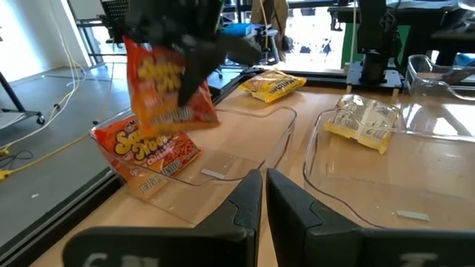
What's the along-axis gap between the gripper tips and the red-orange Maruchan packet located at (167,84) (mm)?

196 millimetres

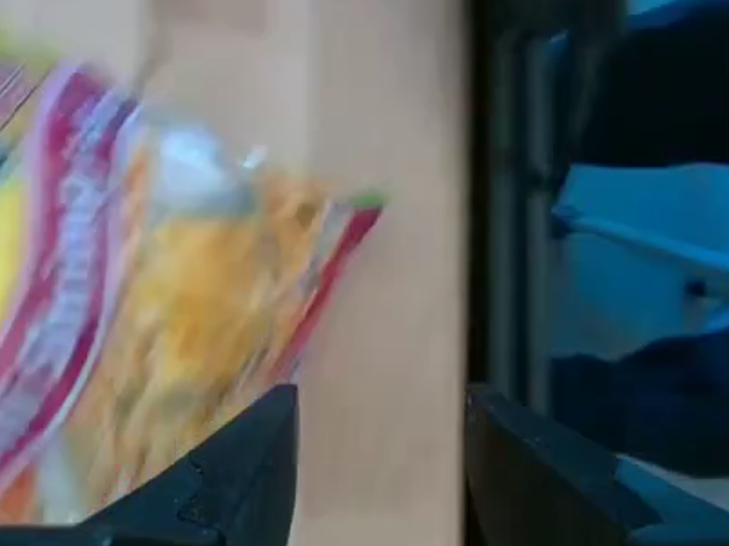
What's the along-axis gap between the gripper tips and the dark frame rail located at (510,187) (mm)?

87 millimetres

